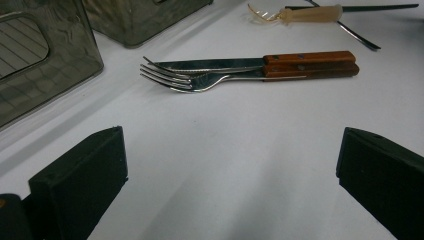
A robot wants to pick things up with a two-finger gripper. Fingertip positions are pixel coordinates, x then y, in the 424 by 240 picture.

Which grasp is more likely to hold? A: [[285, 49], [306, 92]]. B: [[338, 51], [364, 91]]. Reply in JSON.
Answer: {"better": "A", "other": "off_balance"}

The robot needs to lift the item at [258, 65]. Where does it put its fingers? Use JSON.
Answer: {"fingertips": [[259, 47], [286, 99]]}

